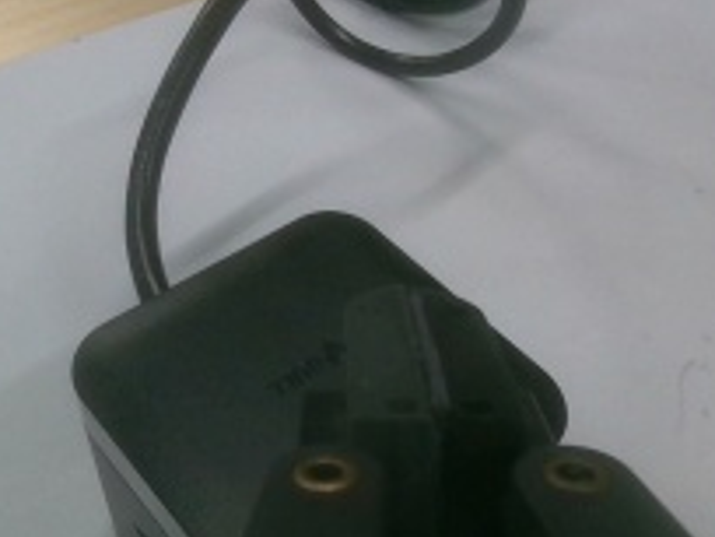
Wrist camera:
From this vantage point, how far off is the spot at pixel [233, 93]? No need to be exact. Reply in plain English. About 10 inches from the camera.
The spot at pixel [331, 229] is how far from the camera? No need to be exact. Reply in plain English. Approximately 5 inches.
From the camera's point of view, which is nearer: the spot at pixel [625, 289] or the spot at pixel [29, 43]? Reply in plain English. The spot at pixel [625, 289], I think.
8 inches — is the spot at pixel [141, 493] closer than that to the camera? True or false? True
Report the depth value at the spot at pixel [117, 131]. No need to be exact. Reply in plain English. 9 inches from the camera.
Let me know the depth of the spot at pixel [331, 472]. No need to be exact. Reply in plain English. Roughly 3 inches from the viewpoint.
